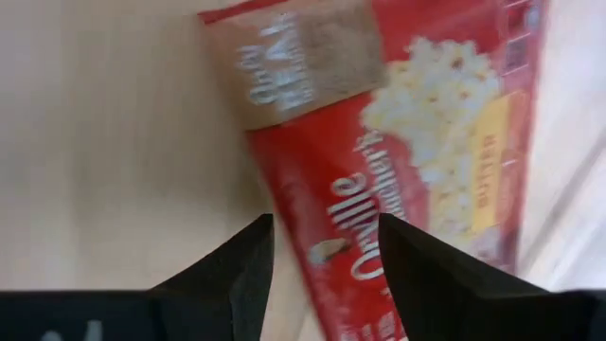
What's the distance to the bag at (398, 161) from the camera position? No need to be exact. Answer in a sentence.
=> The bag at (398, 161) appears at a camera distance of 11 cm.
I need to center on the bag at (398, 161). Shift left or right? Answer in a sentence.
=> Compared with the jaws, the bag at (398, 161) is off to the right.
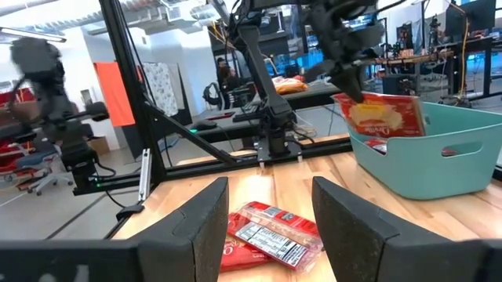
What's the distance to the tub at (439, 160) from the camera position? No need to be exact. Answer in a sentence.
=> The tub at (439, 160) appears at a camera distance of 38 cm.
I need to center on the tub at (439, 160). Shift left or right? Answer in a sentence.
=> Compared with the jaws, the tub at (439, 160) is off to the right.
